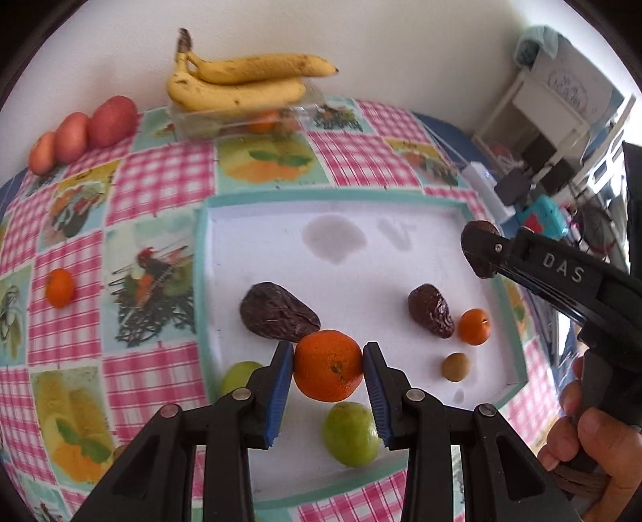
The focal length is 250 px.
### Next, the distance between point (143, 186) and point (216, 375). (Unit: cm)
about 20.0 centimetres

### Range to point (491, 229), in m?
about 0.124 metres

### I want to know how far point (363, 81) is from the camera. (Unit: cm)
about 33.1 centimetres

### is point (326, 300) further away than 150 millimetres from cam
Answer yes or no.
yes

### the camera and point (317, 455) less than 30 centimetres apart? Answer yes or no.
yes

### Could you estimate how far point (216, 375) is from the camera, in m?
about 0.140 metres

